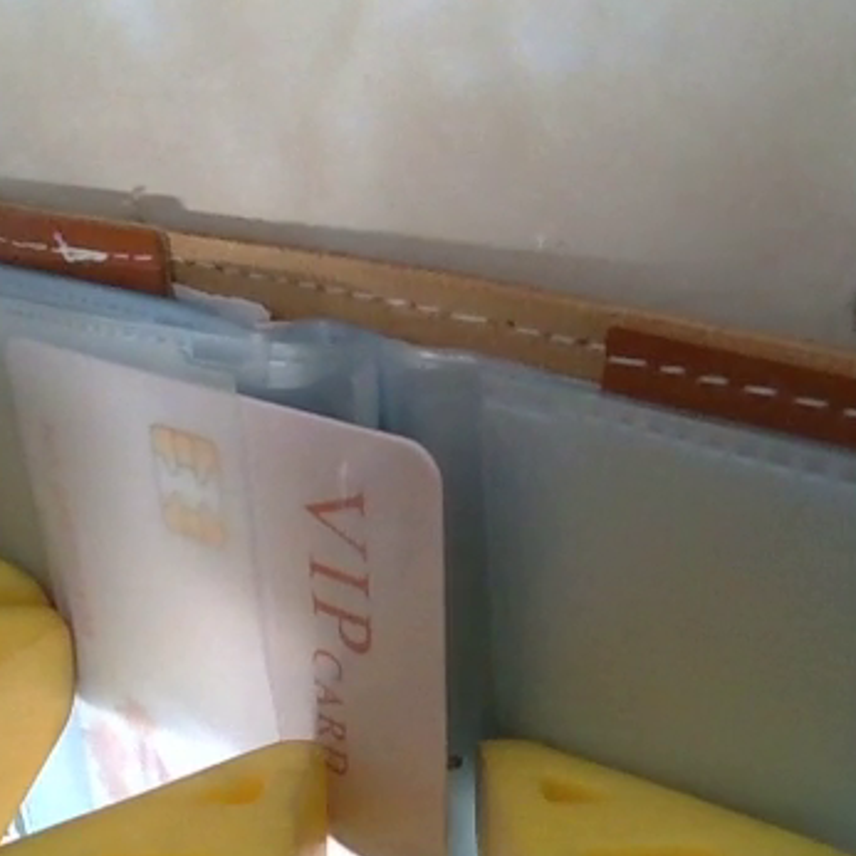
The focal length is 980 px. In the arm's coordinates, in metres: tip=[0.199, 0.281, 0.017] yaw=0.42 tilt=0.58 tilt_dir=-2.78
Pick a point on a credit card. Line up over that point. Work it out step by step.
Credit card: at (251, 557)
Where the gripper would land: (405, 786)
Error right in the image: about -0.014 m
Error up in the image: about 0.024 m
Image right, in the arm's axes = (cos(yaw), sin(yaw)) = (cos(0.42), sin(0.42)) = (0.913, 0.408)
Image up, in the arm's axes = (-sin(yaw), cos(yaw)) = (-0.408, 0.913)
Move = error right * image right + error up * image up = -0.014 * (0.913, 0.408) + 0.024 * (-0.408, 0.913) = (-0.023, 0.016) m
Goal = tip + move = (0.199, 0.281) + (-0.023, 0.016) = (0.176, 0.297) m
Length of the move = sqrt((-0.023)^2 + 0.016^2) = 0.028 m
Already lined up (within 0.02 m)? 0.028 >= 0.02, so no
